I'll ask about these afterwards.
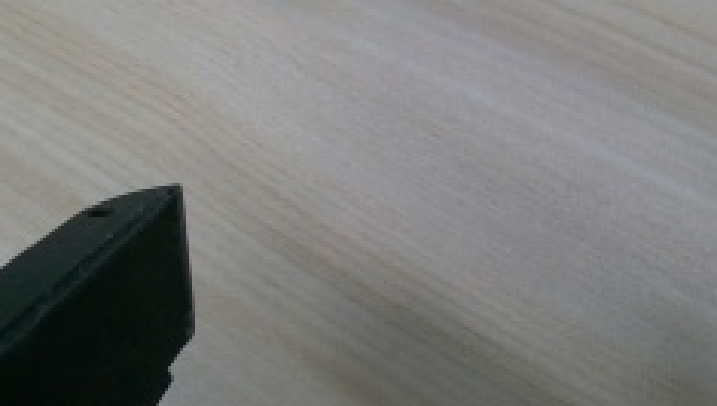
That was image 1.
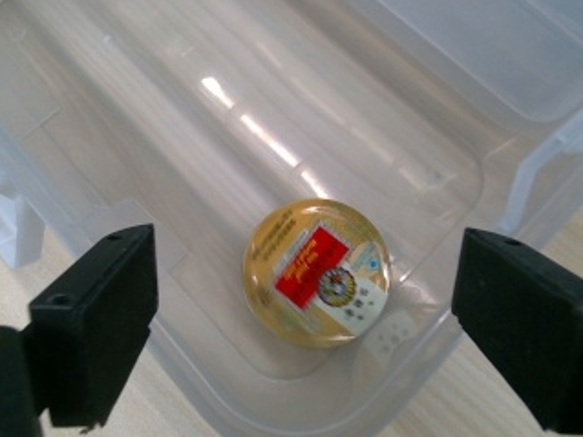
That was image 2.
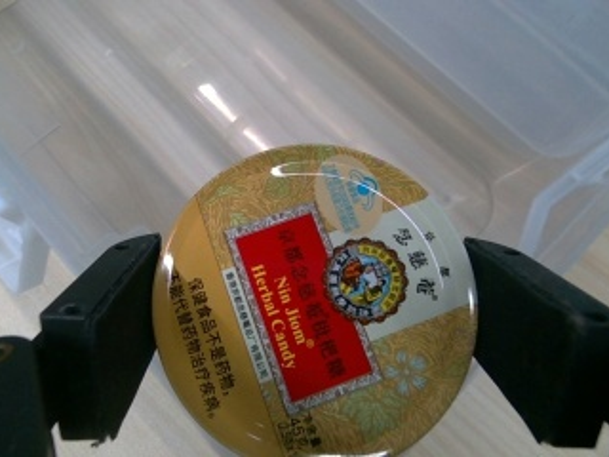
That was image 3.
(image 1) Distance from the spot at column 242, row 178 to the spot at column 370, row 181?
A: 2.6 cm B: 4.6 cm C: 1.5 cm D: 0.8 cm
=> A: 2.6 cm
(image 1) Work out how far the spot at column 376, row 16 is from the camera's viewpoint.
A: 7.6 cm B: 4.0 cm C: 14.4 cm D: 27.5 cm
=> C: 14.4 cm
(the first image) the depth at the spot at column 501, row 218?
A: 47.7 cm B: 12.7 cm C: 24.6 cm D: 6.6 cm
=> B: 12.7 cm
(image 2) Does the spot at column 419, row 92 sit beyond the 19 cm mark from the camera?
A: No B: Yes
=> B: Yes
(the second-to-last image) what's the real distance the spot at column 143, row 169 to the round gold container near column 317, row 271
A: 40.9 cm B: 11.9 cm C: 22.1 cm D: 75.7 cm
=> B: 11.9 cm
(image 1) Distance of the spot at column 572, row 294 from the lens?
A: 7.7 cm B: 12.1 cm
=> B: 12.1 cm
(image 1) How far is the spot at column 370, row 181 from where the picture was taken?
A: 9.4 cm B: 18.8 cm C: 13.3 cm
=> C: 13.3 cm
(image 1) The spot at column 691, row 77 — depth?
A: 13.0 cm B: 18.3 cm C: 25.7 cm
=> A: 13.0 cm
